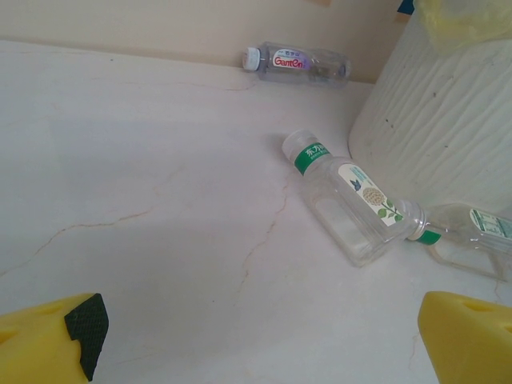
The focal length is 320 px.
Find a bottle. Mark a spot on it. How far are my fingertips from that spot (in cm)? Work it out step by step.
Where the fingertips would meet: at (261, 308), depth ≈ 9.4 cm
Bottle: at (280, 63), depth ≈ 47.5 cm
Ahead = object depth − fingertip depth = 47.5 − 9.4 = 38.1 cm
Right of the fingertips ≈ 3.5 cm
Down from the fingertips ≈ -22.9 cm
Straight-line distance = √(ahead² + right² + down²) = √(38.1² + 3.5² + (-22.9)²) = 44.6 cm
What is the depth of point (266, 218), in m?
0.33
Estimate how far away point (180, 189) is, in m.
0.32
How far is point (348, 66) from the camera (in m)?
0.53
